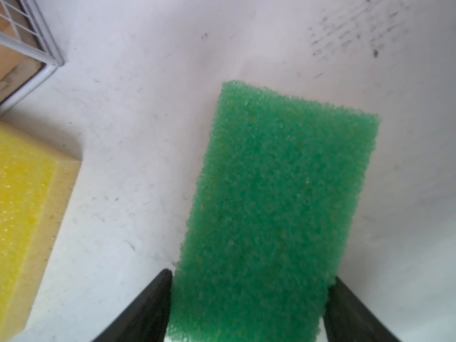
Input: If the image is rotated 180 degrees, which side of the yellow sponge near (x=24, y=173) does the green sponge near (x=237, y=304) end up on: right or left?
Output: left
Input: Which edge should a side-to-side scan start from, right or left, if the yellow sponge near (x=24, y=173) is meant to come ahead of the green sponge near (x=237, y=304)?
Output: left
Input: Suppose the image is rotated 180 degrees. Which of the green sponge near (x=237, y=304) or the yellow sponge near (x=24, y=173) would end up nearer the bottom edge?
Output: the yellow sponge
